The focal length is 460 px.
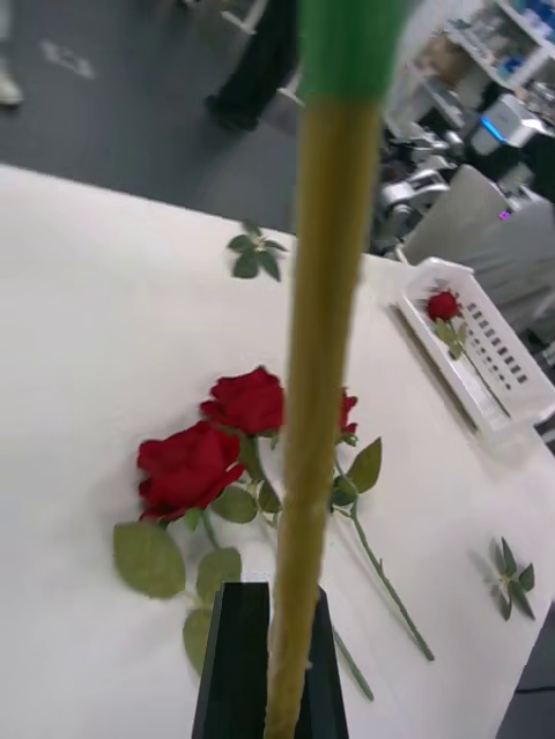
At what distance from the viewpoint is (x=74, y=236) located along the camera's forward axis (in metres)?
0.475

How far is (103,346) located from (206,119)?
2908 mm

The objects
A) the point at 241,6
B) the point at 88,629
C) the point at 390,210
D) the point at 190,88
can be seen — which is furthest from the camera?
the point at 241,6

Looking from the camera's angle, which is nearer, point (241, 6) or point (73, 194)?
point (73, 194)

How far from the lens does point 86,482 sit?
342mm

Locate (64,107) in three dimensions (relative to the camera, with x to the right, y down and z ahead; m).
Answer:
(-0.918, -1.147, 1.957)

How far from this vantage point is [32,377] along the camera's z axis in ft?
1.185

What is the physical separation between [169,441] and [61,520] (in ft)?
0.299

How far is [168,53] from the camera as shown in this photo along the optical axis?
303.6cm

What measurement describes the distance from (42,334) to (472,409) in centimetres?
72.6

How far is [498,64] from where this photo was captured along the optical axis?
221.20 inches

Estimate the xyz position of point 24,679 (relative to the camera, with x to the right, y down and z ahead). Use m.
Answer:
(-0.143, 0.178, 0.258)

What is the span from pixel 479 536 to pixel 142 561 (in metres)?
0.529

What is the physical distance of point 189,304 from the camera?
534 millimetres

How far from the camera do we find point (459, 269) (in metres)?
1.001

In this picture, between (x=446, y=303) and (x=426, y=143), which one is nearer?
(x=446, y=303)

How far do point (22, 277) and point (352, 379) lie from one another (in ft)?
1.468

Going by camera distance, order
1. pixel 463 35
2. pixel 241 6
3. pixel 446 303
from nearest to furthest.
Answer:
pixel 446 303, pixel 241 6, pixel 463 35

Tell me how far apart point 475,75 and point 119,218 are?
6.753 metres

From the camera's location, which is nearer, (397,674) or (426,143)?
(397,674)

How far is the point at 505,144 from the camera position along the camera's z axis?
208.0cm

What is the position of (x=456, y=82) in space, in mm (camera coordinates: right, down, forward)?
(2324, -3697, 5749)

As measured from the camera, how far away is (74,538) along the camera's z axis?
315 millimetres
